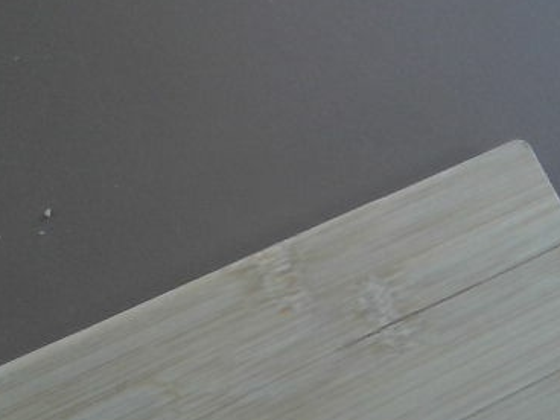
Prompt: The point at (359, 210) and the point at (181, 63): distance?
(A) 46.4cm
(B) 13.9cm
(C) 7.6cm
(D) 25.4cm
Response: C

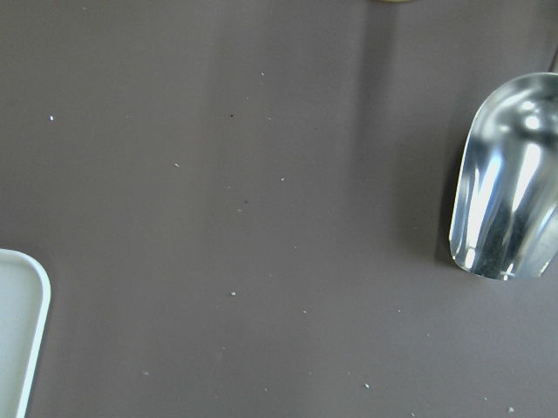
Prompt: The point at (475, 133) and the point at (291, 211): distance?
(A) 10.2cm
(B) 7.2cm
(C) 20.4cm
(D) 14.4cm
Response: D

